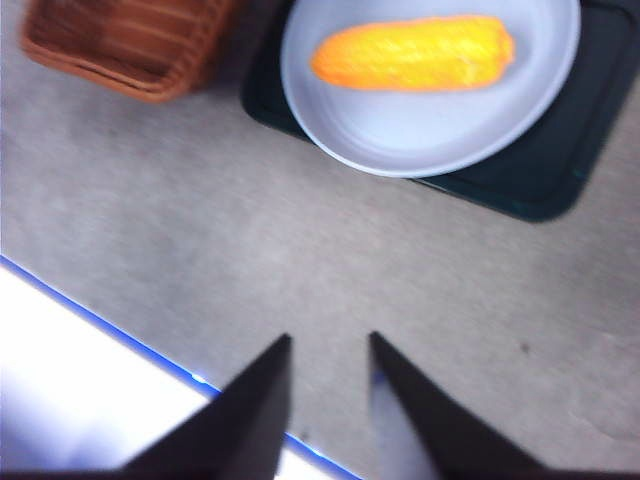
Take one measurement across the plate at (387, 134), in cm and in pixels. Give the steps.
Real size ≈ 18.4 cm
Opposite edges: (284, 89), (560, 89)
Size in the image = 560 - 284 = 276 px
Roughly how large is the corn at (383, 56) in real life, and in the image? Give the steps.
Real size ≈ 13.5 cm
Opposite edges: (311, 61), (514, 49)
Size in the image = √((514 - 311)² + (61 - 49)²) = 203 px
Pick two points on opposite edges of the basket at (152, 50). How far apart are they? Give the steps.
Real size ≈ 16.5 cm
Opposite edges: (24, 51), (220, 51)
Size in the image = 220 - 24 = 196 px
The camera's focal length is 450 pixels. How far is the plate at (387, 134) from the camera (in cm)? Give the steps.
Distance = focal length · real size / size in the image = 450 · 18.4 / 276 = 30.0 cm
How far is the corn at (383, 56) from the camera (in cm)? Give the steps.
Distance = focal length · real size / size in the image = 450 · 13.5 / 203 = 29.9 cm
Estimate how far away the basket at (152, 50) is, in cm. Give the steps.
Distance = focal length · real size / size in the image = 450 · 16.5 / 196 = 37.9 cm
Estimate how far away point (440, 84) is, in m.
0.29
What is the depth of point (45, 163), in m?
0.43
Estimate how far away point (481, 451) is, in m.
0.07
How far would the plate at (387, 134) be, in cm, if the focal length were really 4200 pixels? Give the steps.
Distance = focal length · real size / size in the image = 4200 · 18.4 / 276 = 280.0 cm
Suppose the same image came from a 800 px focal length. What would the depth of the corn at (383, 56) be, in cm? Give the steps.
Distance = focal length · real size / size in the image = 800 · 13.5 / 203 = 53.2 cm
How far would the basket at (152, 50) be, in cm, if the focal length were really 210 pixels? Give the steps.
Distance = focal length · real size / size in the image = 210 · 16.5 / 196 = 17.7 cm
